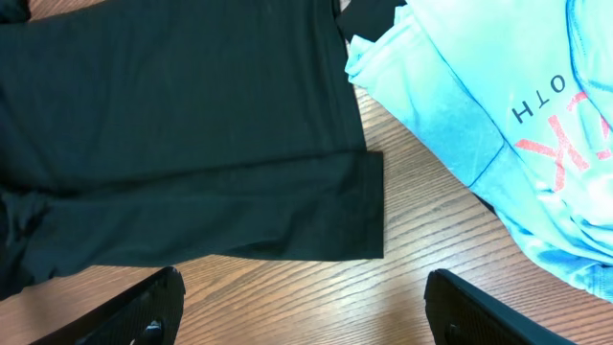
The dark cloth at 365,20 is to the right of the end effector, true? yep
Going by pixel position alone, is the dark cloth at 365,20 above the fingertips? Yep.
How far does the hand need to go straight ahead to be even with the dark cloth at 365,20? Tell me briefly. The dark cloth at 365,20: 8.3 in.
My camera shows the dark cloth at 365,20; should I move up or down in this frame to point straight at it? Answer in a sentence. It's up.
